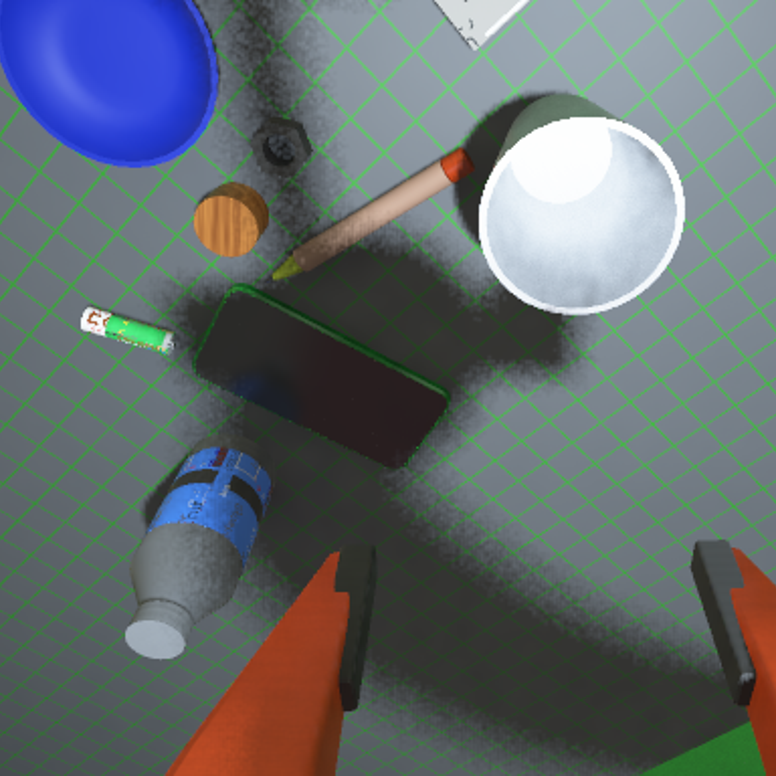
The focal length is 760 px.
| gripper advance to level with the cup | 280 mm |
| gripper advance to level with the phone | 288 mm |
| gripper advance to level with the battery | 285 mm |
| gripper advance to level with the bowl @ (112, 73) | 294 mm |
| gripper advance to level with the nut | 289 mm |
| gripper advance to level with the cylinder | 273 mm |
| the marker distance from viewpoint | 404 mm |
